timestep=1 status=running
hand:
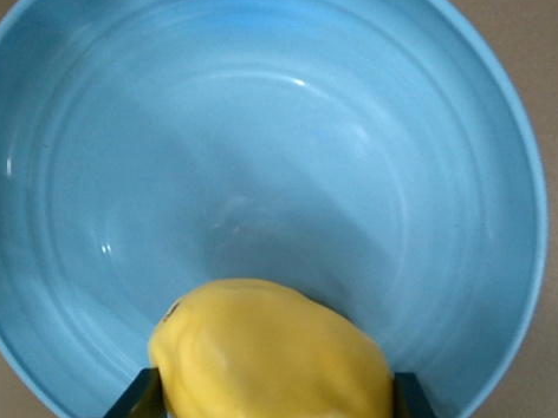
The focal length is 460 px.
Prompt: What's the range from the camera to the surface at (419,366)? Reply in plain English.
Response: The surface at (419,366) lies at roughly 0.161 metres from the camera.

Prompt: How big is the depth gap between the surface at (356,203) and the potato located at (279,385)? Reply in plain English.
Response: Relative to the potato located at (279,385), the surface at (356,203) is further back by 0.025 metres.

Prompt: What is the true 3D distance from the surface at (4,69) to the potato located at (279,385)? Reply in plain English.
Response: The 3D distance between the surface at (4,69) and the potato located at (279,385) comes to 0.131 metres.

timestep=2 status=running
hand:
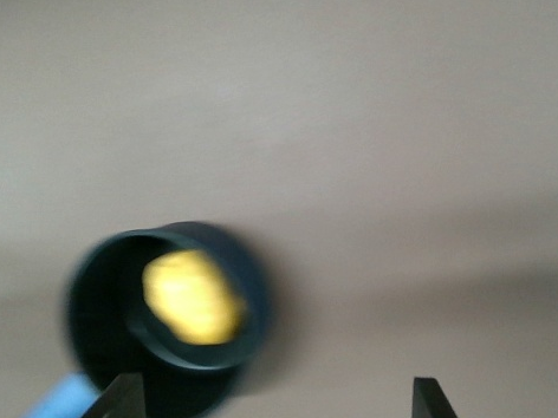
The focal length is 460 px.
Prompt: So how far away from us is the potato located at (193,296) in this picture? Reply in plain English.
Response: The camera is separated from the potato located at (193,296) by 0.414 metres.

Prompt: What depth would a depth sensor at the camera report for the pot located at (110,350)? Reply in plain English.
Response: In camera coordinates, the pot located at (110,350) has a depth of 0.442 metres.

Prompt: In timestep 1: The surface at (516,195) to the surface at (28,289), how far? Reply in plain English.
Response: The surface at (28,289) lies at a distance from the surface at (516,195) of about 0.176 metres.

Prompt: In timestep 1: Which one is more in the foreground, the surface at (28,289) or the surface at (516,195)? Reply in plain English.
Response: The nearer to the camera, of the surface at (28,289) and the surface at (516,195), is the surface at (516,195).

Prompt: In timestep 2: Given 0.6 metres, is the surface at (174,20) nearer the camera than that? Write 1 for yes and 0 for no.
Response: 1

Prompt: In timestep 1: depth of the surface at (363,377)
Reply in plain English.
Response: The range from the camera to the surface at (363,377) is 0.138 metres.

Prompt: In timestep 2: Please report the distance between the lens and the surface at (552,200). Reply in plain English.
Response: From the lens, the surface at (552,200) is about 0.361 metres away.

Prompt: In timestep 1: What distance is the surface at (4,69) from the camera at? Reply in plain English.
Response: The camera depth at the surface at (4,69) is 0.151 metres.

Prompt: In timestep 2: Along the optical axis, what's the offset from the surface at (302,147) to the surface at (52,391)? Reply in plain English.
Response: Taking the surface at (302,147) as the reference, the surface at (52,391) is farther away by 0.107 metres.

